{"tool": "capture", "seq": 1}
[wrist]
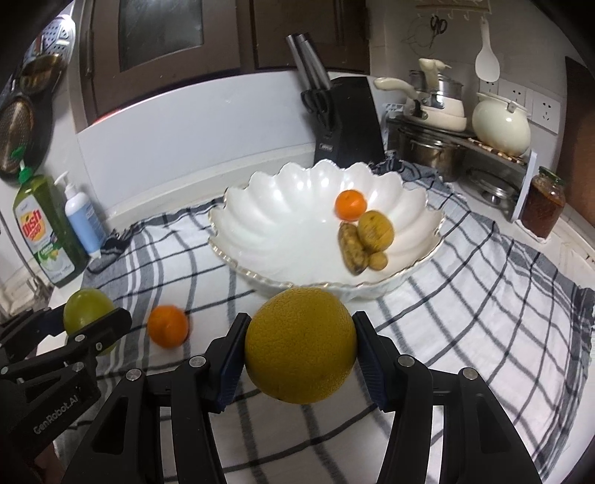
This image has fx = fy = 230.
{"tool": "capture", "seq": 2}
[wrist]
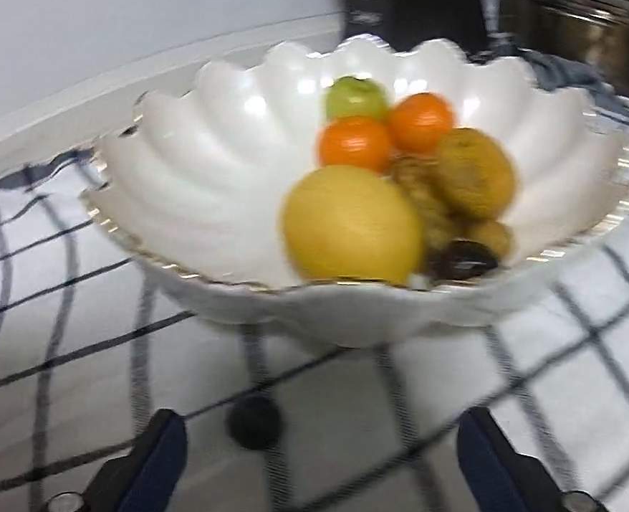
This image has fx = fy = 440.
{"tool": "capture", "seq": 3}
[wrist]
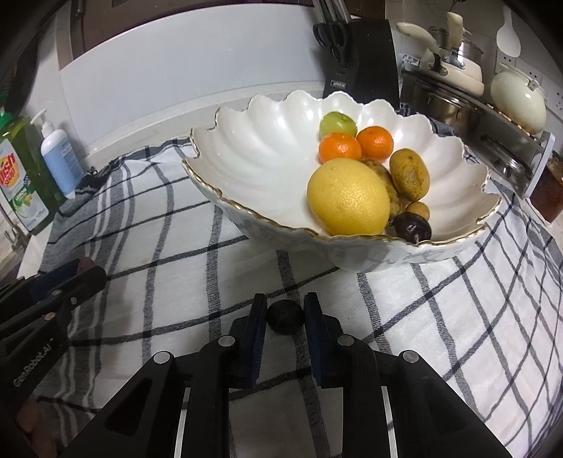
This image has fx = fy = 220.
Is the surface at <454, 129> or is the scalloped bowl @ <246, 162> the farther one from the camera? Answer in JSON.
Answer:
{"result": "surface at <454, 129>"}
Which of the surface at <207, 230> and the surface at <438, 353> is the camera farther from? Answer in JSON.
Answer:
{"result": "surface at <207, 230>"}
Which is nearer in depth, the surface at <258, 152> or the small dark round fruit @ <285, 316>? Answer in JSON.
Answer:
{"result": "small dark round fruit @ <285, 316>"}
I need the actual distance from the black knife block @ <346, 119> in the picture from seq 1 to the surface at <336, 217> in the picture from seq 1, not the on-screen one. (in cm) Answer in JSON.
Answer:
{"result_cm": 21.8}
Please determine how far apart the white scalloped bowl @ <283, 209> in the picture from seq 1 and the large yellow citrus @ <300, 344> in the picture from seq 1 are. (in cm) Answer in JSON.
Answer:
{"result_cm": 29.9}
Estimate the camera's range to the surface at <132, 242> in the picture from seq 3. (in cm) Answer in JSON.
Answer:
{"result_cm": 17.7}
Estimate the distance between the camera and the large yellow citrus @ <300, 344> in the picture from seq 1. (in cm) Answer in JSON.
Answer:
{"result_cm": 8.4}
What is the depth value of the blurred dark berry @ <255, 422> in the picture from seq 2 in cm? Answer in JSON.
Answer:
{"result_cm": 15.2}
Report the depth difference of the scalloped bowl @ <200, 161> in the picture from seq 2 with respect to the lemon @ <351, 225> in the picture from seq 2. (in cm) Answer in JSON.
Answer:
{"result_cm": 11.7}
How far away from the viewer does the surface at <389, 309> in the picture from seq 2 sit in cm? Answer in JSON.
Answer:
{"result_cm": 12.2}
